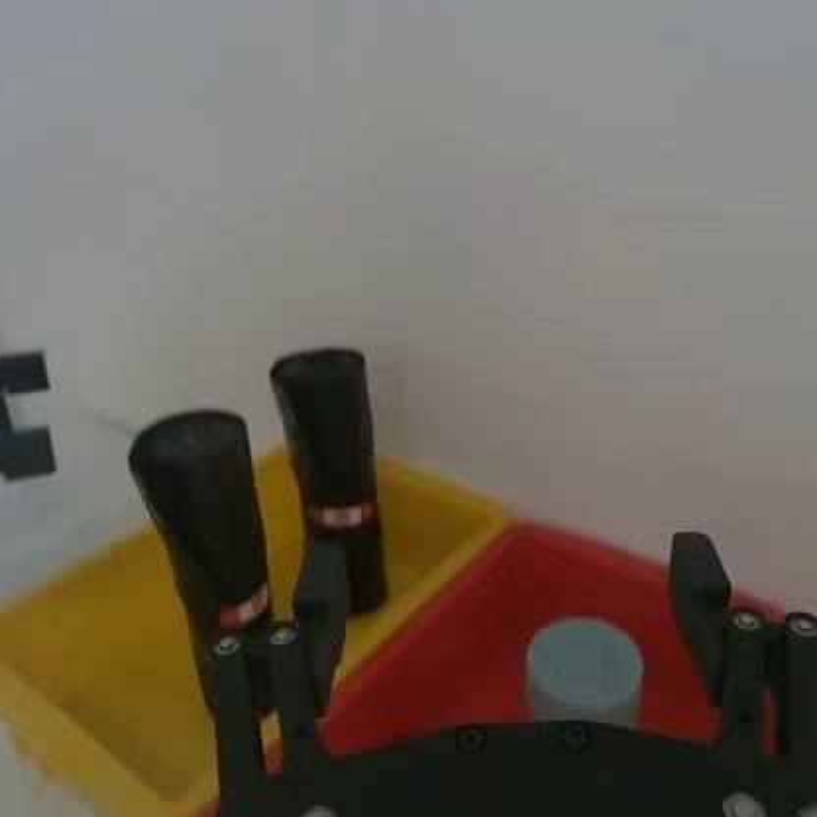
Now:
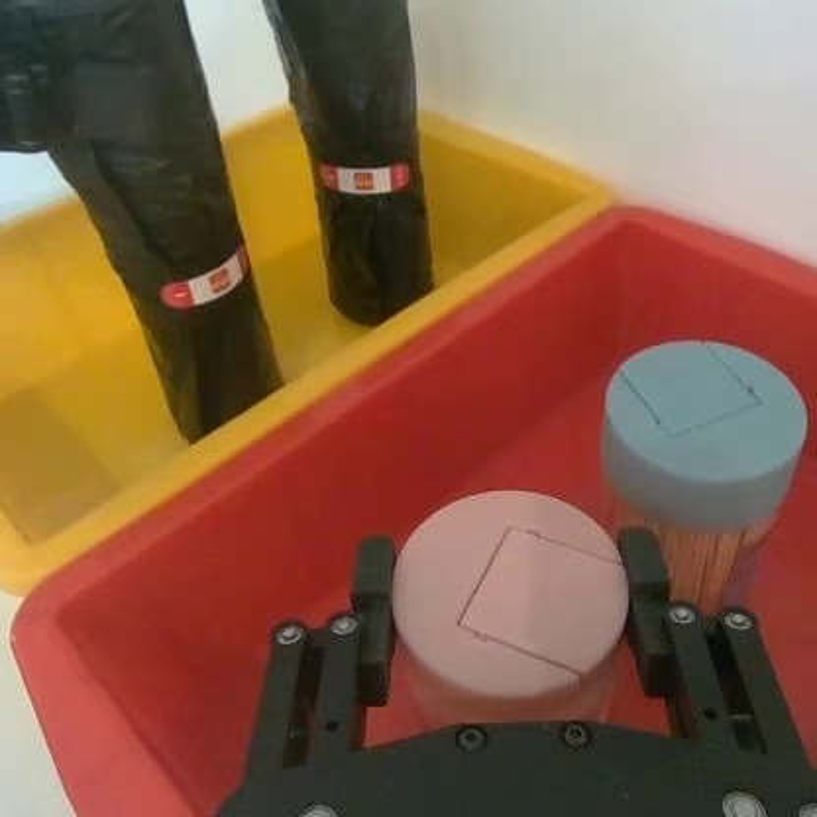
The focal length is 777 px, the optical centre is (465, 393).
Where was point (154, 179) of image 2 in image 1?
[227, 541]
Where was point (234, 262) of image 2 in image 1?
[265, 587]
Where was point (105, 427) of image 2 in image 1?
[143, 715]
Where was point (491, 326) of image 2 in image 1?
[444, 617]
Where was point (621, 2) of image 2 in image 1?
[507, 408]
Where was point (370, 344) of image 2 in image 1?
[371, 636]
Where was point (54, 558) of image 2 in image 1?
[185, 809]
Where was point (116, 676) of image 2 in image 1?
out of view
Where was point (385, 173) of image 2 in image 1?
[357, 510]
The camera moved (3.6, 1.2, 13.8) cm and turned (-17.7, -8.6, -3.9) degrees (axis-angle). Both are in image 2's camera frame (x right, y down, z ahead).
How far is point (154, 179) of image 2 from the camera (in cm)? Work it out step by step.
Match in image 1: (227, 541)
Lens distortion: small
Without the rotation = (227, 541) rotated by (17.7, 8.6, 3.9) degrees = (351, 286)
Shift in x = 351 − 154 = 197 px
Pixels from centre = 351 − 465 = -114 px
Depth = (focal length × move right − pixels from centre × move ahead) ÷ shift = (777 × 3.6 − (-114) × 13.8) ÷ 197 = (2797.2 − (-1573.2)) ÷ 197 = 4370.4 ÷ 197 = 22.2 cm
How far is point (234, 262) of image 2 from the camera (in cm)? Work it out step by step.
Match in image 1: (265, 587)
Lens distortion: small
Without the rotation = (265, 587) rotated by (17.7, 8.6, 3.9) degrees = (386, 332)
Shift in x = 386 − 234 = 152 px
Pixels from centre = 386 − 465 = -79 px
Depth = (focal length × move right − pixels from centre × move ahead) ÷ shift = (777 × 3.6 − (-79) × 13.8) ÷ 152 = (2797.2 − (-1090.2)) ÷ 152 = 3887.4 ÷ 152 = 25.6 cm
